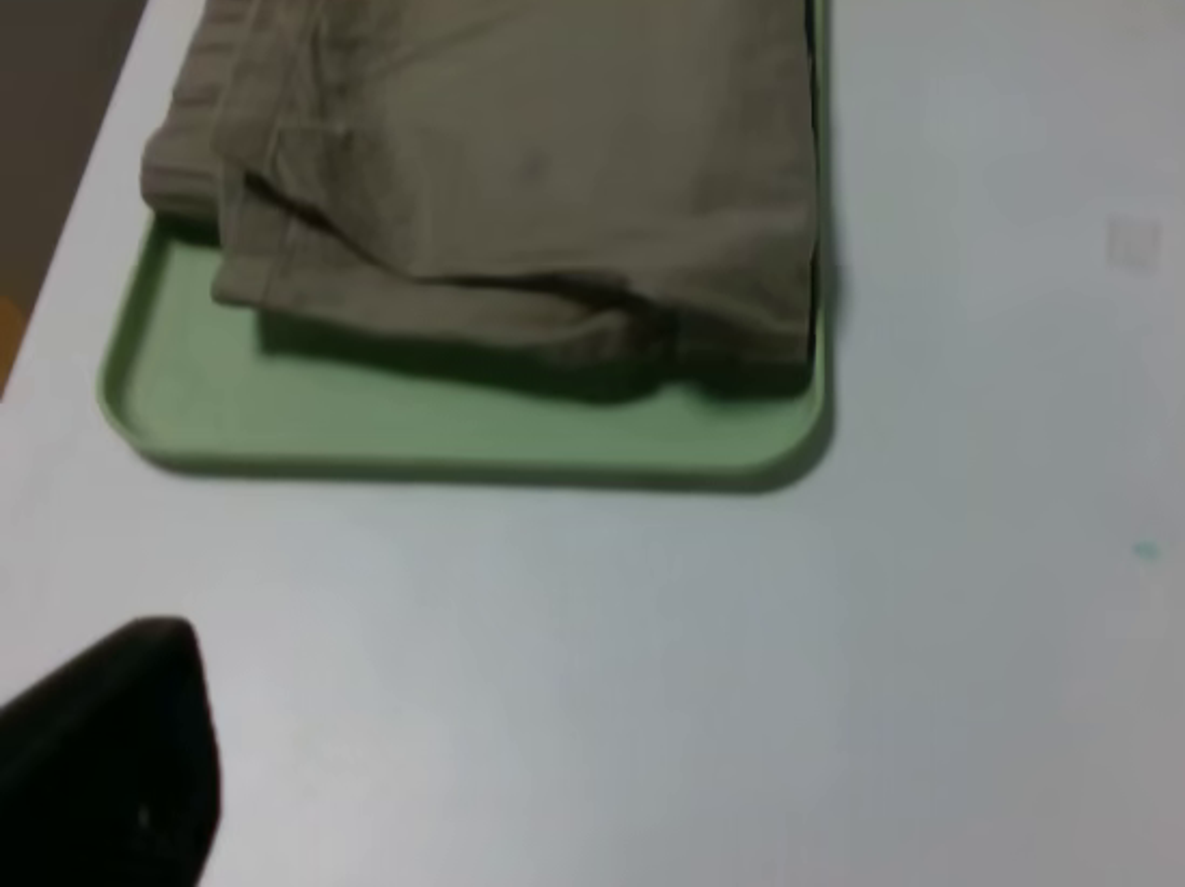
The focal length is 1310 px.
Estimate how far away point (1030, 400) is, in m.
0.48
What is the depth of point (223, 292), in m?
0.47
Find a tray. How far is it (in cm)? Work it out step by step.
Location: (208, 389)
Endpoints: (114, 338), (828, 435)
Span in the image = sqrt((828 - 114)**2 + (435 - 338)**2) = 721 px
Physical span ~ 26.8 cm
Depth = focal length * physical span / span in the image = 1310 * 26.8 / 721 = 48.7 cm
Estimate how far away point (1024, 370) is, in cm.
48.6
